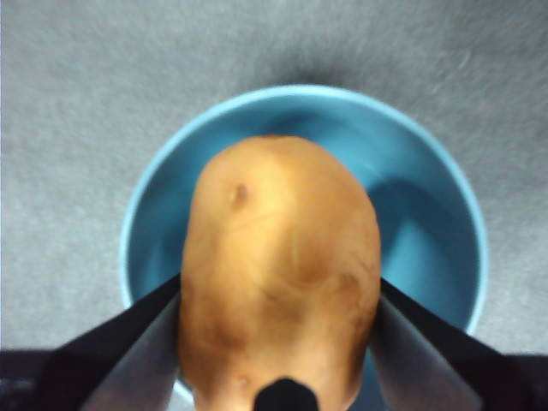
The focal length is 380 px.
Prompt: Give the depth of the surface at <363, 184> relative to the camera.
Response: 6.7in

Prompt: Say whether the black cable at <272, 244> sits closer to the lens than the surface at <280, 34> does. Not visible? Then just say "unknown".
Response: unknown

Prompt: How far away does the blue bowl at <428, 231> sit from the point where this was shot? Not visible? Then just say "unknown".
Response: 5.8in

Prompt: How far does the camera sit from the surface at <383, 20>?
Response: 6.7in

